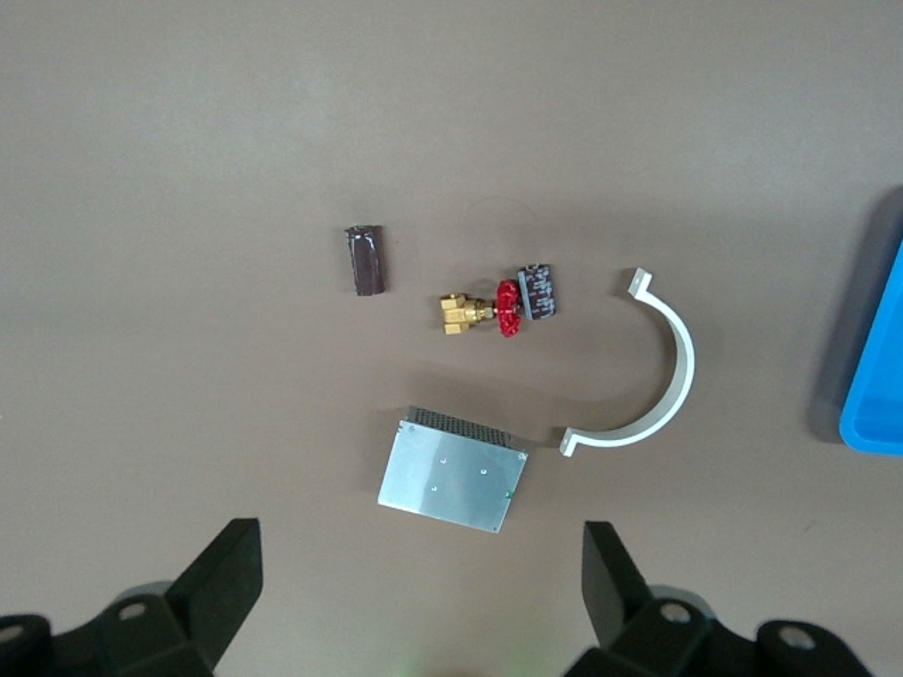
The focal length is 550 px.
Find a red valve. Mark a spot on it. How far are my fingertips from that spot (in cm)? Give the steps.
Where the fingertips would meet: pixel (421, 551), depth ≈ 16.4 cm
Red valve: pixel (510, 295), depth ≈ 49.1 cm
Forward = object depth - fingertip depth = 49.1 - 16.4 = 32.7 cm
Right of the fingertips ≈ 5.9 cm
Down from the fingertips ≈ -10.6 cm
Total distance = √(forward² + right² + down²) = √(32.7² + 5.9² + (-10.6)²) = 34.9 cm
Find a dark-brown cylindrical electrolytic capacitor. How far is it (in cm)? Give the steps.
Location: (364, 239)
Opposite edges: (362, 226), (370, 295)
Span in pixels = √((370 - 362)² + (295 - 226)²) = 69 px
Actual span ≈ 6.2 cm
Distance = focal length × actual span / span in pixels = 550 × 6.2 / 69 = 49.4 cm
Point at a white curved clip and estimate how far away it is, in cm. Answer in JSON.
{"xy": [663, 412], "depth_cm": 54.3}
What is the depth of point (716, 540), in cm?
61.4
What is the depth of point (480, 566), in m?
0.62
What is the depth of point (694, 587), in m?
0.63
